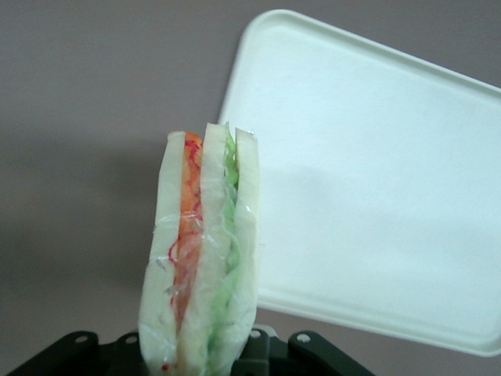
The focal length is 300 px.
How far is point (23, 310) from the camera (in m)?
0.29
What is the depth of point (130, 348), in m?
0.10
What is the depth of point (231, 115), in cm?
27.9
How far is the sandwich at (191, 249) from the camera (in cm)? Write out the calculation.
Physical size: about 3.7 cm
Edge pixels: (151, 248), (256, 252)
Size in pixels = sqrt((256 - 151)^2 + (252 - 248)^2) = 105 px
Distance = focal length * physical size / size in pixels = 300 * 3.7 / 105 = 10.6 cm
